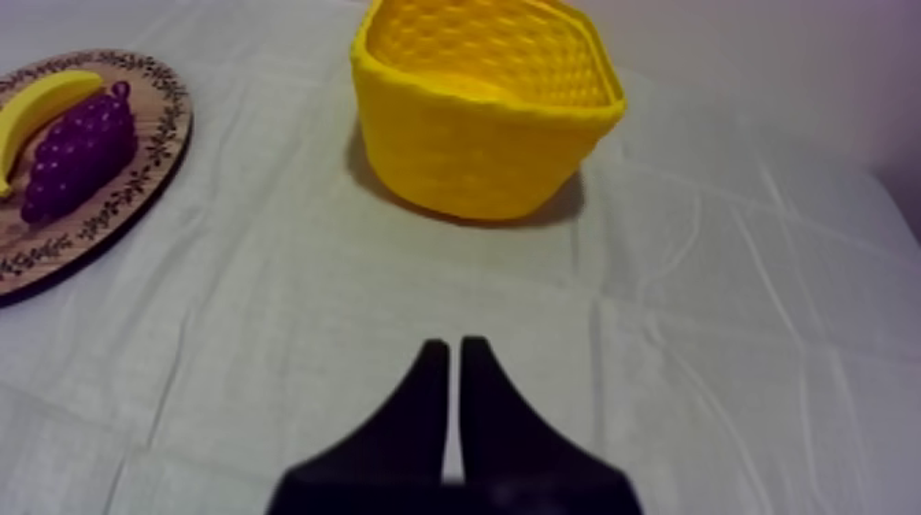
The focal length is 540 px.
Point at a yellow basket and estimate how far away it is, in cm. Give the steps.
Position in the image: (455, 141)
Endpoints: (359, 110), (622, 110)
Apparent size = 622 - 359 = 263 px
Actual size ≈ 16.6 cm
Distance from the camera = focal length * actual size / apparent size = 540 * 16.6 / 263 = 34.1 cm
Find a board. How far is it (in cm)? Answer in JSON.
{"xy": [50, 249], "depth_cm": 26.3}
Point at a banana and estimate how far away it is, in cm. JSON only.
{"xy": [59, 89], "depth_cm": 33.5}
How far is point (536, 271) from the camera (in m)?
0.36
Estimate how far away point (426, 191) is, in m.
0.35
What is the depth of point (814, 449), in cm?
31.0
